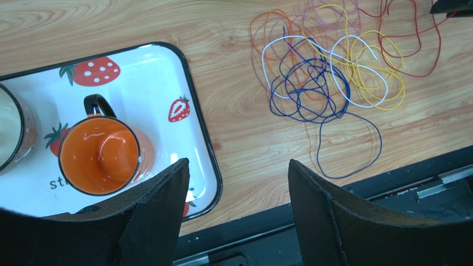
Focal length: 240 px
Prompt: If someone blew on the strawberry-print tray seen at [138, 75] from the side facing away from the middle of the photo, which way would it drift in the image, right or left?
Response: right

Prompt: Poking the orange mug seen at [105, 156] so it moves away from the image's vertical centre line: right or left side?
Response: right

